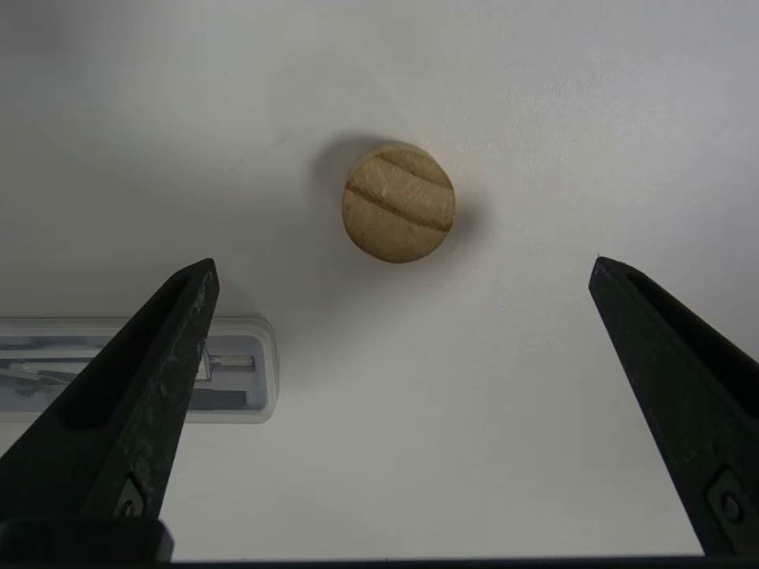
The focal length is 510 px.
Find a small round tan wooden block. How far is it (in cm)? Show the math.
Pixel: (399, 206)
Edge pixels: (356, 163), (438, 245)
Span in pixels = sqrt((438 - 356)^2 + (245 - 163)^2) = 116 px
True span: about 3.3 cm
Distance = focal length * true span / span in pixels = 510 * 3.3 / 116 = 14.5 cm
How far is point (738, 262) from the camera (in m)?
0.17
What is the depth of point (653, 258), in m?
0.17
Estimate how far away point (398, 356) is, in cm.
18.2
